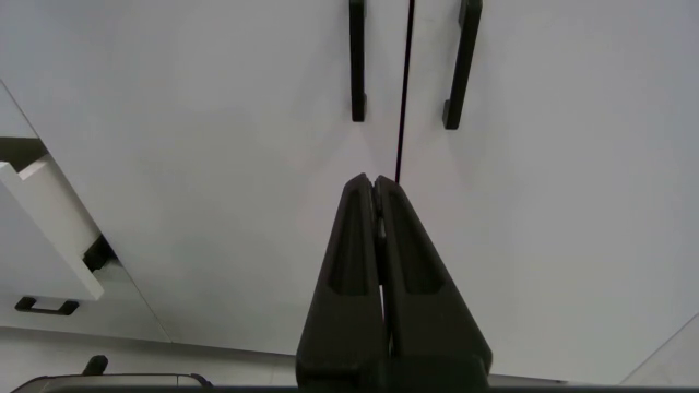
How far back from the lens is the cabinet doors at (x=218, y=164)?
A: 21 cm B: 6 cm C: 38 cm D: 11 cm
C: 38 cm
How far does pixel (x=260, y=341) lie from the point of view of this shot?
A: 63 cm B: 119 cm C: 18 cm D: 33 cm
A: 63 cm
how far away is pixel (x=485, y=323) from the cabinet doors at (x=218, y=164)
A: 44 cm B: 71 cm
A: 44 cm
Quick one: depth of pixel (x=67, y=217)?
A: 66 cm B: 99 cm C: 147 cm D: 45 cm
D: 45 cm
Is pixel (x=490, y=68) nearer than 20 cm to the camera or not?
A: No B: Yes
A: No
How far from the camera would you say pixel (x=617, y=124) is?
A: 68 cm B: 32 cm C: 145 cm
B: 32 cm
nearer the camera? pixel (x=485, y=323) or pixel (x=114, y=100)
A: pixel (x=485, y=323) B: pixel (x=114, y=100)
B: pixel (x=114, y=100)
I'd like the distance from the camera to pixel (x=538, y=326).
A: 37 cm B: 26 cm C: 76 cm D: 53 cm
D: 53 cm
